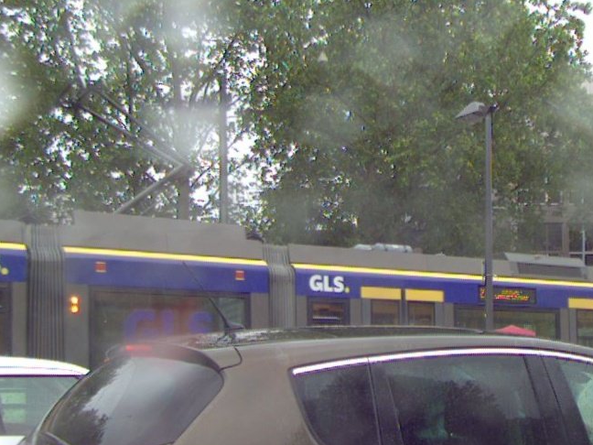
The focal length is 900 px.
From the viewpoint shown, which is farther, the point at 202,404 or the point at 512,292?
the point at 512,292

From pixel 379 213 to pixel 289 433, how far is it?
1262 inches

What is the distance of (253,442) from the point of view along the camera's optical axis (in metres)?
2.69

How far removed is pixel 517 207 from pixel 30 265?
40696 millimetres

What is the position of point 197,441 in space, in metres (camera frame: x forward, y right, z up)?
(2.65, -0.30, -0.63)

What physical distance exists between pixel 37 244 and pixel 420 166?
20.4 meters

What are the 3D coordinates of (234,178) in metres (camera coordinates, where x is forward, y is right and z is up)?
(41.45, -2.75, 1.86)

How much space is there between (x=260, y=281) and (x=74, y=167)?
69.4ft

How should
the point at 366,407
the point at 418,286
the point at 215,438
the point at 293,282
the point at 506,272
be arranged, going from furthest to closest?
the point at 506,272
the point at 418,286
the point at 293,282
the point at 366,407
the point at 215,438

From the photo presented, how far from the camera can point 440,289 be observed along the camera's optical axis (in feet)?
47.5

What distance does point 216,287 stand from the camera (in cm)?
1277

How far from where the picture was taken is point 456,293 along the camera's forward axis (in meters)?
14.6

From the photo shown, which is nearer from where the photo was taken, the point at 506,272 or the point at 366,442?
the point at 366,442

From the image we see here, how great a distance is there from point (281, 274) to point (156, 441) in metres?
10.6

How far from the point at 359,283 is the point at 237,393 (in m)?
11.0

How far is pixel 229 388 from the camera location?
2.74 meters

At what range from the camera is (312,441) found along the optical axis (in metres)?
2.75

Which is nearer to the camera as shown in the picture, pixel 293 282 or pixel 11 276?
pixel 11 276

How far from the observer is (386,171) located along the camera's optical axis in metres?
33.2

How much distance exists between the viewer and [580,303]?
15.7 meters

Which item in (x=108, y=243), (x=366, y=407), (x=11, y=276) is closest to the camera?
(x=366, y=407)

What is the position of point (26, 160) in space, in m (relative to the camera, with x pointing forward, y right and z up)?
(33.08, -9.59, 2.04)

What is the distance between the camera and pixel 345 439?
2758 mm
